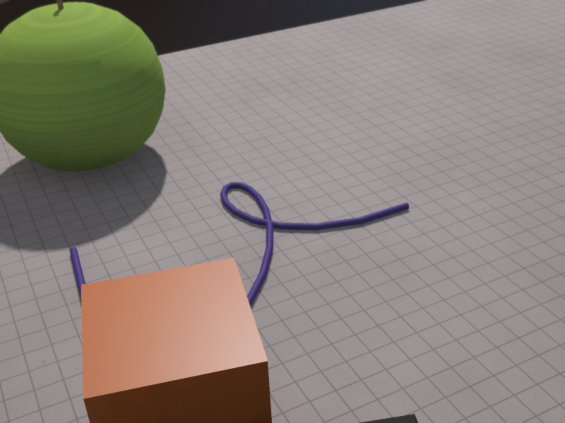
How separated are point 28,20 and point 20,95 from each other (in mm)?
36

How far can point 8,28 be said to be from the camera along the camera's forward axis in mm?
324

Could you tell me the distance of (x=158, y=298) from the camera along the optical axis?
201mm

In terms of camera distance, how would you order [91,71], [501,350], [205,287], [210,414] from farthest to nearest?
[91,71] > [501,350] > [205,287] > [210,414]

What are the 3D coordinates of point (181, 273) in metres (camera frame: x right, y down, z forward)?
(-0.029, 0.018, 0.210)

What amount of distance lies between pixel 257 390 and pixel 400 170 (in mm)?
185

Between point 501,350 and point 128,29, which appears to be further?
point 128,29

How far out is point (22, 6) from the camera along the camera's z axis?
3200mm

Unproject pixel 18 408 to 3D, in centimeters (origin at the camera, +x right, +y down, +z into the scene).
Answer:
(-8.4, 6.3, 22.8)

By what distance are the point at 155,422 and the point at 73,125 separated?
0.171 meters

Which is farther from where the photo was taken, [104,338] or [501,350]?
[501,350]

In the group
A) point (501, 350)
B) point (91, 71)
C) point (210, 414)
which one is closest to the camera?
point (210, 414)

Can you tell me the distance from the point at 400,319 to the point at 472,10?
0.360 m

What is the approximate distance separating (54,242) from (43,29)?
93 millimetres

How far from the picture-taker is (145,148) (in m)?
0.375

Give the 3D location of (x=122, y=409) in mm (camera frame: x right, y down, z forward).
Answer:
(-39, 48, 175)

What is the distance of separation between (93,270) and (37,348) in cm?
4.5

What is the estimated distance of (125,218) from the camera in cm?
31.8

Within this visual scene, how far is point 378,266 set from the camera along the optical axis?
28.2cm

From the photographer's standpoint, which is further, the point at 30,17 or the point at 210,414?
the point at 30,17

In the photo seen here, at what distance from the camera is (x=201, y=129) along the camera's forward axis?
391mm

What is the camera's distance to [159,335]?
0.617 feet

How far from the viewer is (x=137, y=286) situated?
0.206 m
